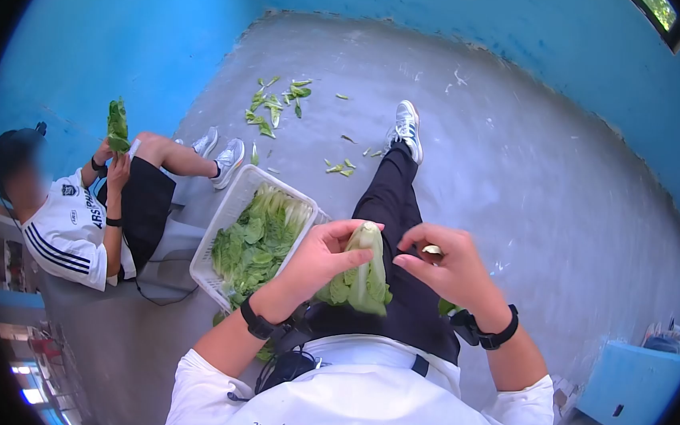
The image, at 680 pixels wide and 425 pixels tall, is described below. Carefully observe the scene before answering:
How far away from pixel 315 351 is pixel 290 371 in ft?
0.213

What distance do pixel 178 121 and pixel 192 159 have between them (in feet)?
2.690

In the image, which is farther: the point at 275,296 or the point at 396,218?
the point at 396,218

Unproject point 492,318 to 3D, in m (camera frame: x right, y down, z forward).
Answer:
(0.195, 0.139, 0.253)

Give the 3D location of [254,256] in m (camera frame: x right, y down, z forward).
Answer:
(-0.332, 0.170, 0.906)

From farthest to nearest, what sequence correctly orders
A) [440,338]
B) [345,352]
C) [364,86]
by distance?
[364,86] > [440,338] > [345,352]

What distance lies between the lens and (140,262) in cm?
73.0

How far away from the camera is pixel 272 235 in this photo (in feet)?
3.239

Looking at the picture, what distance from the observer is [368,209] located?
0.681 m

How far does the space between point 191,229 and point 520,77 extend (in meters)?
2.138

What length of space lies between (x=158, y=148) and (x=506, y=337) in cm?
112.8

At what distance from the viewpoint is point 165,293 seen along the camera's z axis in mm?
915

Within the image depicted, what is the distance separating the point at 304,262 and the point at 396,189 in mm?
568

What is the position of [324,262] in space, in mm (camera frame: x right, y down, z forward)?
(-19, 61, 296)

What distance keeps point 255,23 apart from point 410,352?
225.6cm

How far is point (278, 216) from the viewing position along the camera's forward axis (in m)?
0.992

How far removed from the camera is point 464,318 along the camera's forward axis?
1.034 ft

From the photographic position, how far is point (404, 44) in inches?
50.73

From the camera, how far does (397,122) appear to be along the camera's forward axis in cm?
94.2

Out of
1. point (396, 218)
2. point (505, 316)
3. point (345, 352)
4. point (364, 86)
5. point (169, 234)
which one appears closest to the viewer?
point (505, 316)

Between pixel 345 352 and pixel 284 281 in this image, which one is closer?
pixel 284 281

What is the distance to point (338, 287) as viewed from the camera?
37.3 cm

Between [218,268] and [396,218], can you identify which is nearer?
[396,218]
